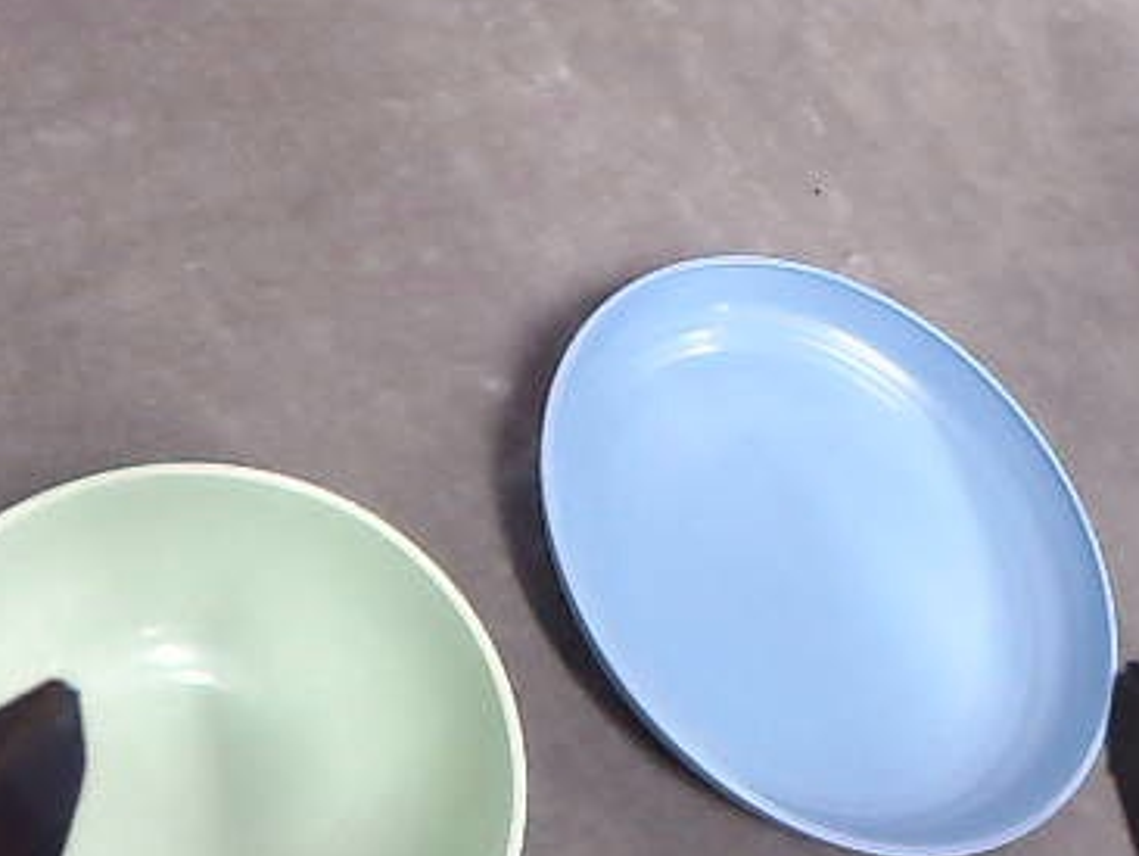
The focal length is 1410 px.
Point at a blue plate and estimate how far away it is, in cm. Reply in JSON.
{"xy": [832, 558], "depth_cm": 44.3}
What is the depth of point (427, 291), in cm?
44.3
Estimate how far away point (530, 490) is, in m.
0.418
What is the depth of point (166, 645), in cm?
34.3
